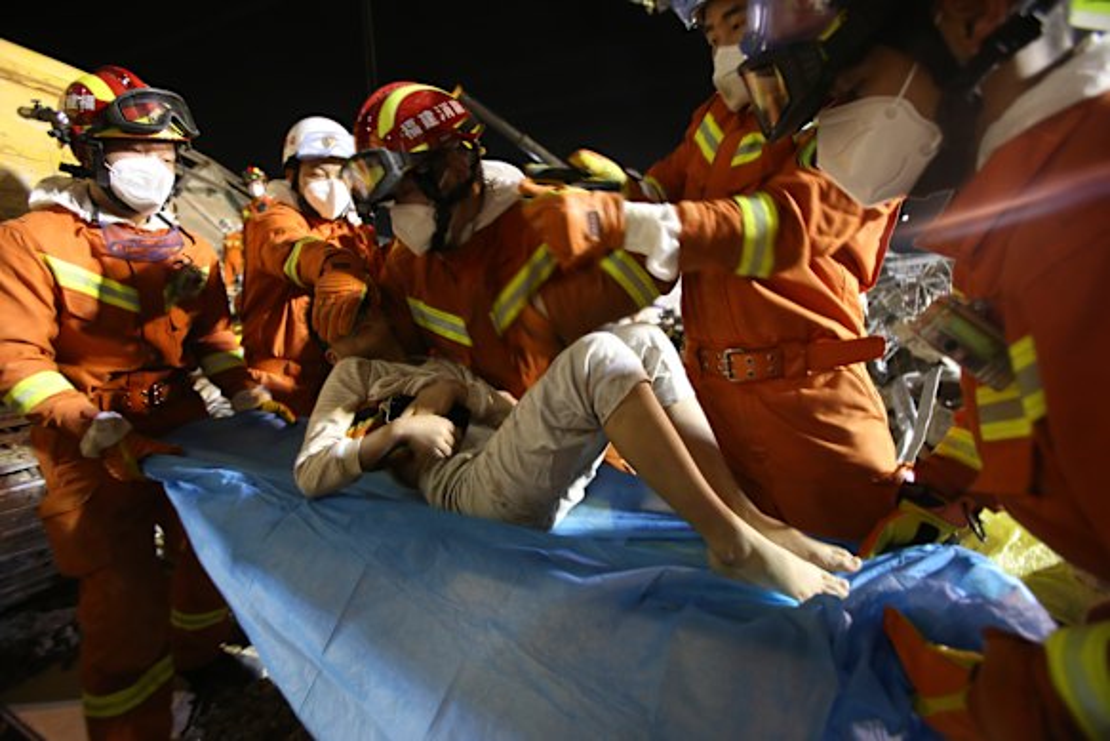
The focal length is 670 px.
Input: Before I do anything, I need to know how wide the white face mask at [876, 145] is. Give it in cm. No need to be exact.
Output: 12
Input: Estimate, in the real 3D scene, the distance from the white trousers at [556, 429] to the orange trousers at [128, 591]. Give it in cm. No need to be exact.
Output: 101
